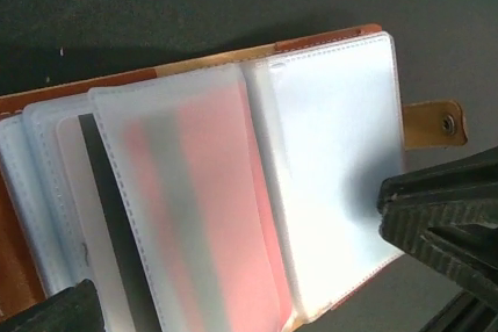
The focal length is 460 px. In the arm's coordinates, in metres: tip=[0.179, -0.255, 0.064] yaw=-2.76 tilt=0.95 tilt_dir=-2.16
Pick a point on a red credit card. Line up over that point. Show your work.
Red credit card: at (215, 210)
Spot straight below the gripper: (202, 282)
Gap right in the image ~ 0.005 m
Gap up in the image ~ 0.018 m
Image right, in the arm's axes = (cos(yaw), sin(yaw)) = (cos(-2.76), sin(-2.76)) = (-0.928, -0.372)
Image up, in the arm's axes = (-sin(yaw), cos(yaw)) = (0.372, -0.928)
Move = gap right * image right + gap up * image up = 0.005 * (-0.928, -0.372) + 0.018 * (0.372, -0.928) = (0.002, -0.019) m
Target = tip + move = (0.179, -0.255) + (0.002, -0.019) = (0.181, -0.274) m
Length of the move = sqrt(0.002**2 + (-0.019)**2) = 0.019 m
Lined up already (within 0.02 m)? 0.019 < 0.02, so yes
